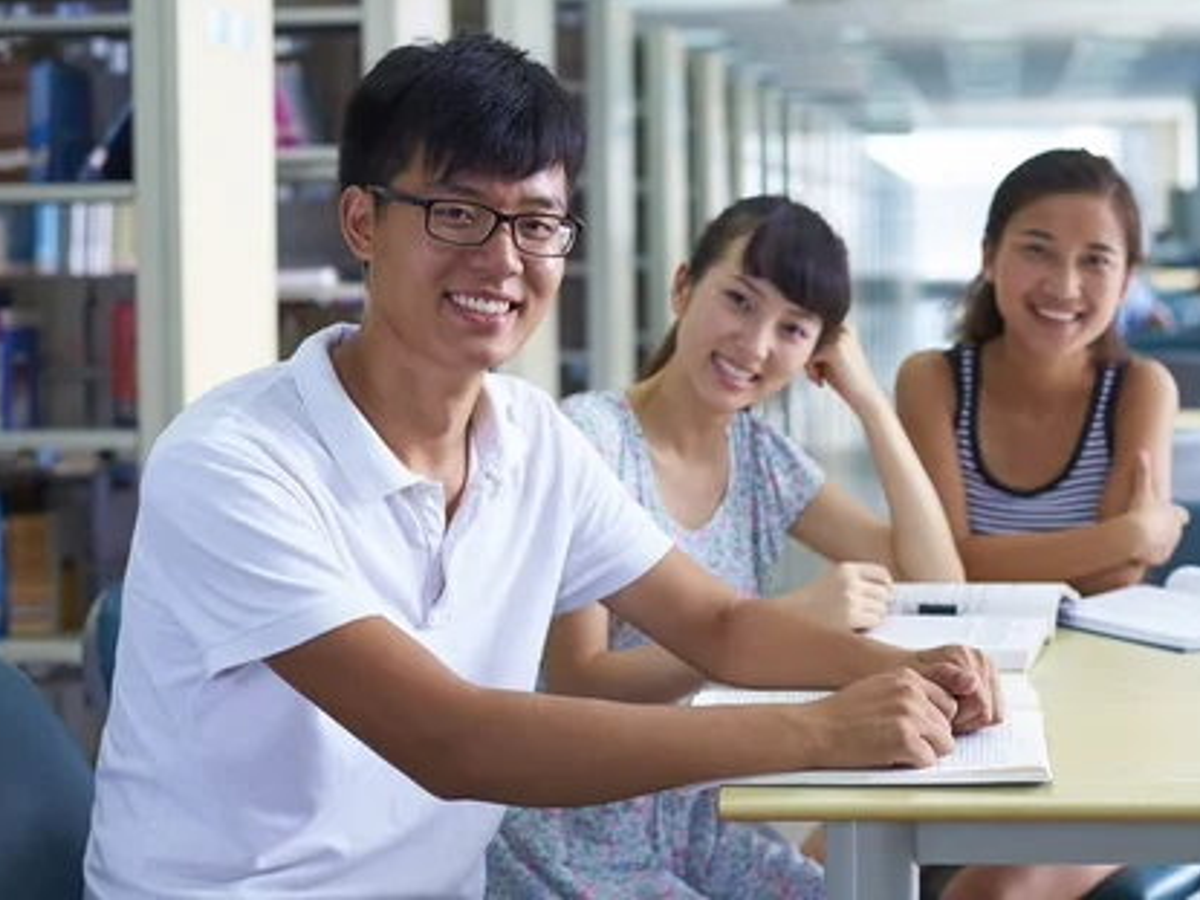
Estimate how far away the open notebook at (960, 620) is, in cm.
209.0
